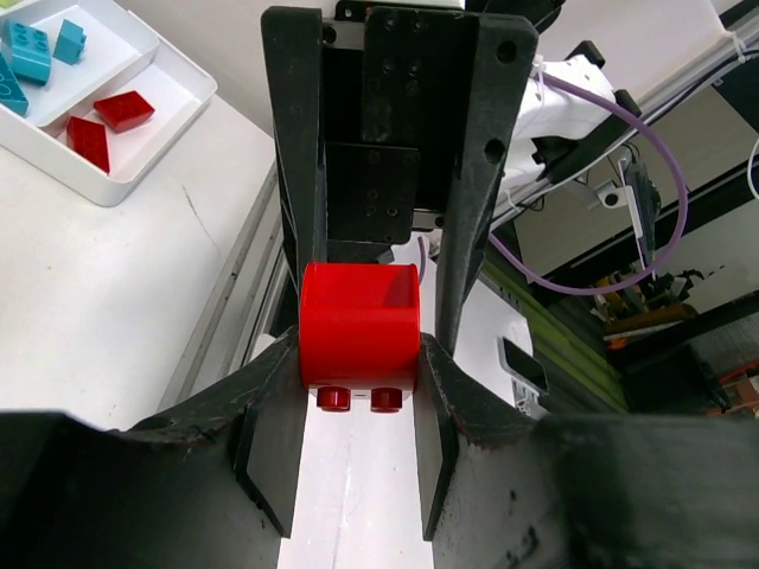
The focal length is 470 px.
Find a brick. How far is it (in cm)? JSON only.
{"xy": [358, 324], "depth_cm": 12.5}
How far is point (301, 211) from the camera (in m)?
0.167
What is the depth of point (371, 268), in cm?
14.1
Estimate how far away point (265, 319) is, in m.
0.547
